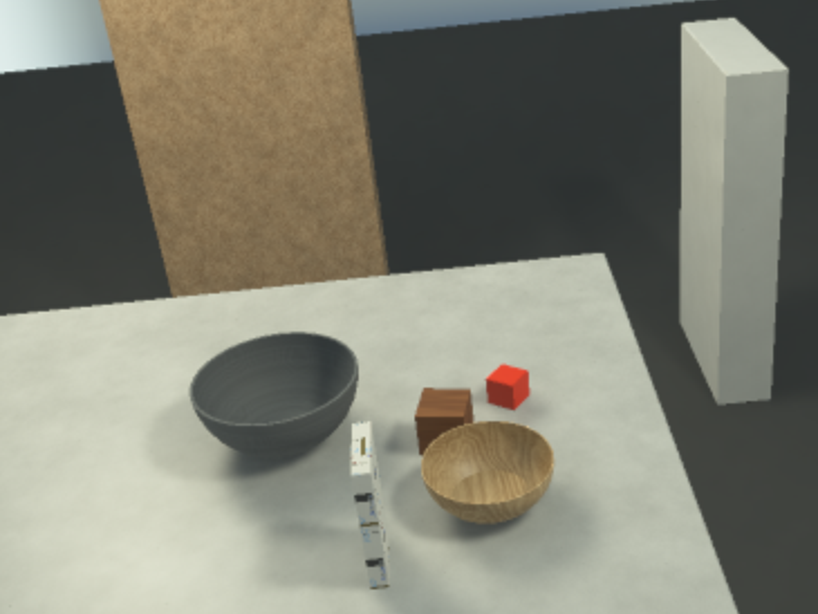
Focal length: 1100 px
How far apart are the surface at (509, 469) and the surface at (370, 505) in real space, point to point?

0.19 meters

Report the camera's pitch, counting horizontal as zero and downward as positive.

29°

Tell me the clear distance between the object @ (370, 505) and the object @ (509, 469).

0.04 meters

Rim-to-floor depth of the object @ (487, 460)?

0.04 meters

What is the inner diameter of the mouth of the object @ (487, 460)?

0.11 meters

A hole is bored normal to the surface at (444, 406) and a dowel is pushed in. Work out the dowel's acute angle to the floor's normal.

2°

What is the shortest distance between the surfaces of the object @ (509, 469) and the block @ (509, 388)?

0.08 meters

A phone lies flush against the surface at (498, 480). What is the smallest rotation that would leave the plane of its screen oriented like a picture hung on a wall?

88°

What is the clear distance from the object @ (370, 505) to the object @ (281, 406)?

0.10 meters

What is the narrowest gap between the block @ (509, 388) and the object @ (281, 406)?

0.13 meters

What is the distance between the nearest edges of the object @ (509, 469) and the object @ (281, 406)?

0.10 meters

